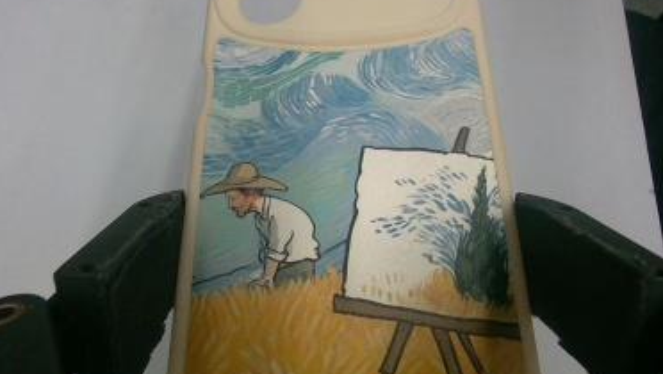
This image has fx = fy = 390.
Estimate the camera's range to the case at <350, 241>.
7.9 centimeters
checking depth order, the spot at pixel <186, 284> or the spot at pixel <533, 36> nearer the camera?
The spot at pixel <186, 284>
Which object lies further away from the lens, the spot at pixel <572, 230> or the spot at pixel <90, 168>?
The spot at pixel <90, 168>
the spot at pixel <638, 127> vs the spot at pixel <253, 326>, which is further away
The spot at pixel <638, 127>
